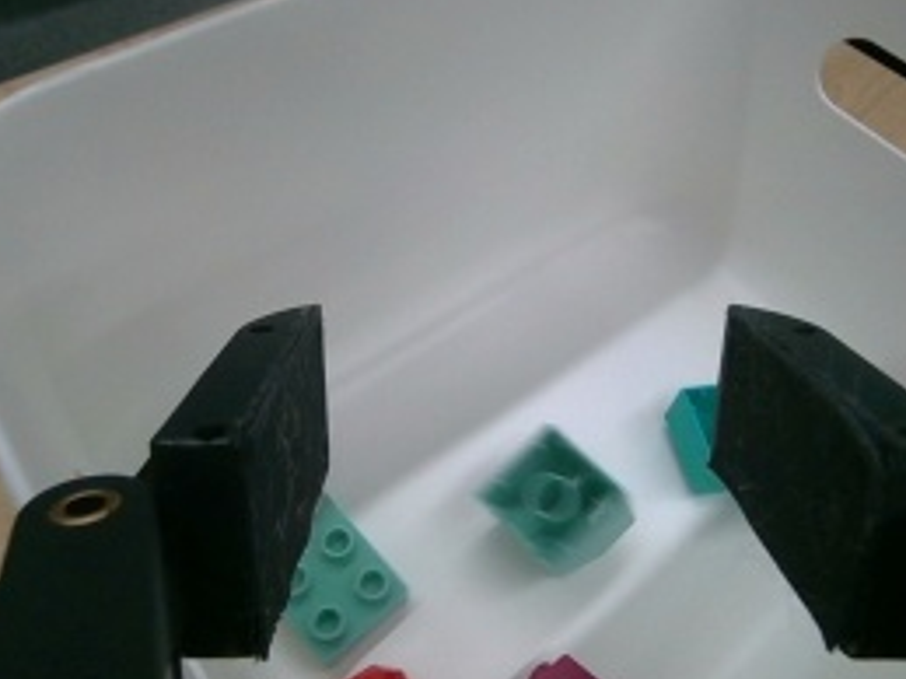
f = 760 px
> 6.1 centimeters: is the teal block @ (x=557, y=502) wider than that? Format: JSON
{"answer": false}
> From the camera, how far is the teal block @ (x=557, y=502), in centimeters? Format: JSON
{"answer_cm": 23.1}
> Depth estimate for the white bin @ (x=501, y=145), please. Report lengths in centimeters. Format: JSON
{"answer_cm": 24.3}
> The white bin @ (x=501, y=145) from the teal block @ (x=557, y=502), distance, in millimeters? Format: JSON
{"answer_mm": 113}
